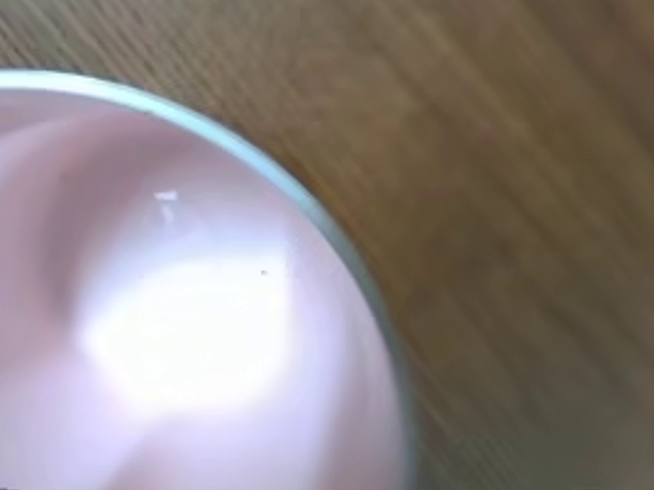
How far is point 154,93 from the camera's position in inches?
6.17

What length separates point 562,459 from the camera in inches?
7.07

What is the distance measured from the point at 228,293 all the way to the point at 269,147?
0.032 m

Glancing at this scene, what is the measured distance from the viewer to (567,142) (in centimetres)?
16.3

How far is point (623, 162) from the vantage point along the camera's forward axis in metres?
0.164

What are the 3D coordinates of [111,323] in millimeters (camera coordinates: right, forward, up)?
(-46, 166, -17)

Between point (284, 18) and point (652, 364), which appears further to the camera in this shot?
point (652, 364)

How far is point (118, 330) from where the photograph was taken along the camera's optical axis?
6.57 inches

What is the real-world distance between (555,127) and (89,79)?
9.4 centimetres

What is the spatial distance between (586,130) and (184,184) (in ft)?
0.269

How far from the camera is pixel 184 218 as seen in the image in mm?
161

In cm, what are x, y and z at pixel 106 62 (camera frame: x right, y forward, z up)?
(-4.4, 15.5, 3.6)

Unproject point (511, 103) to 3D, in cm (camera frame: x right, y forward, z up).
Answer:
(3.7, 16.0, 2.8)

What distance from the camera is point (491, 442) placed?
0.178m

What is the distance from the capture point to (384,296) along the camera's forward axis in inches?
6.65

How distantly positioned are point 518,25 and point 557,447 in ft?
0.303

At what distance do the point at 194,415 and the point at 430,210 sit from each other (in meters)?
0.065

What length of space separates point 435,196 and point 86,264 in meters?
0.074

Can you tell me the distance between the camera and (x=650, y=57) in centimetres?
15.9
